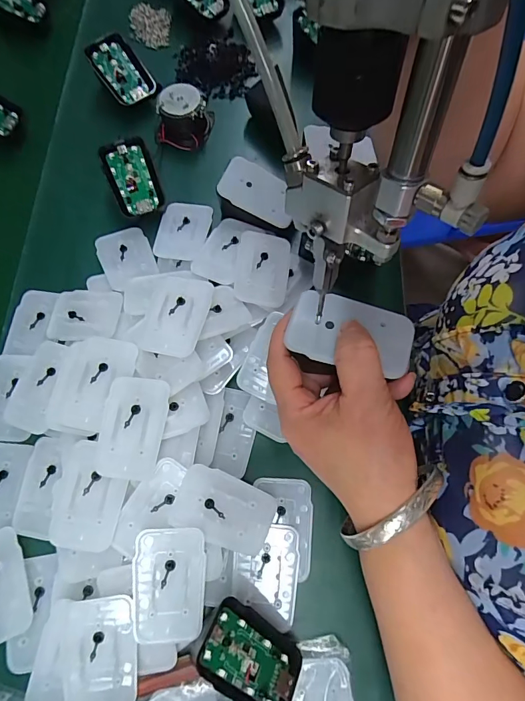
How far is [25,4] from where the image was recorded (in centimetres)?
47.6

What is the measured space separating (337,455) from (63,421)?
201mm

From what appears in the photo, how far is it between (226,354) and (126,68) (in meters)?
0.33

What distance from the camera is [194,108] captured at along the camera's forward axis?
0.40 m

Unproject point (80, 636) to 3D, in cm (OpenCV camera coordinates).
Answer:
(-11.5, 18.1, 24.7)

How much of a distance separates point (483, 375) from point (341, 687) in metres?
0.22

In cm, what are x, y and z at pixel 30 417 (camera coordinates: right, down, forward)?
(-17.6, 5.1, 30.1)

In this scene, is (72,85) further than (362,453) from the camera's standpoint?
Yes

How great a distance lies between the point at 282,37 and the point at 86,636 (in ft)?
2.00

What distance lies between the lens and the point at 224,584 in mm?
278

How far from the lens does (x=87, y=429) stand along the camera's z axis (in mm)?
286

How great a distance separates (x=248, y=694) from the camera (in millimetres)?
236

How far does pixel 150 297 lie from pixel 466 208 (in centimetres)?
25.3

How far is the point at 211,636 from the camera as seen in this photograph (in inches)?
9.46

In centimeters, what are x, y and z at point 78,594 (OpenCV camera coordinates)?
(-12.4, 16.4, 26.3)

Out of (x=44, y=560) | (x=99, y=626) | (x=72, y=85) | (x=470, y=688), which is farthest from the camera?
(x=72, y=85)

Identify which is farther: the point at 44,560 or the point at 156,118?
the point at 156,118

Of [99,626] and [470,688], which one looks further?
[99,626]

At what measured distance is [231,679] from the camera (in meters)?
0.24

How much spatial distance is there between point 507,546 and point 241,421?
0.618ft

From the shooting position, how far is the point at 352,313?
0.24m

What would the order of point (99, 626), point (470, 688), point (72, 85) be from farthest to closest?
point (72, 85), point (99, 626), point (470, 688)

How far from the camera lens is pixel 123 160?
0.38 metres
